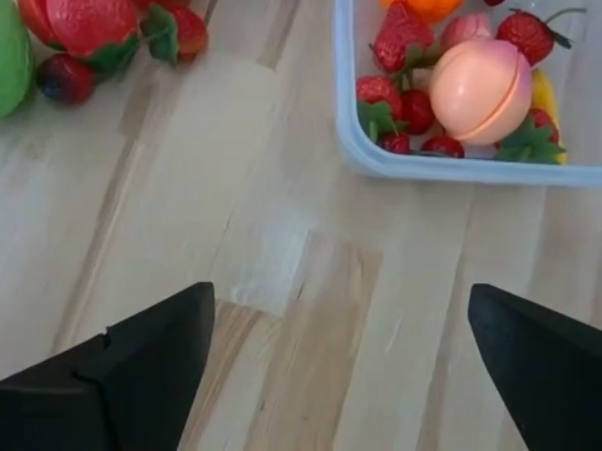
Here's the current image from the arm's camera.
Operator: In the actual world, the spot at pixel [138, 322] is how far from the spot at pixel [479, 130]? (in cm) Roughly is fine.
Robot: 19 cm.
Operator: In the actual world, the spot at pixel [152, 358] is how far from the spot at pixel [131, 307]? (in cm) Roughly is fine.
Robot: 14 cm.
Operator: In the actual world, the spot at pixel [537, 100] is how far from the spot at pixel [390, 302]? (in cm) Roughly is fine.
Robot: 14 cm.
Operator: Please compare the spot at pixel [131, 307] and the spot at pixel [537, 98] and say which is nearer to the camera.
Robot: The spot at pixel [131, 307].
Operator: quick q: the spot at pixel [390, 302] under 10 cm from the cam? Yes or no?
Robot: No.
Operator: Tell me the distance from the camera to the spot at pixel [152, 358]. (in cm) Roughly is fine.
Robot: 7 cm.
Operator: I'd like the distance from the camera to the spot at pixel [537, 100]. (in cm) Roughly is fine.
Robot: 23 cm.
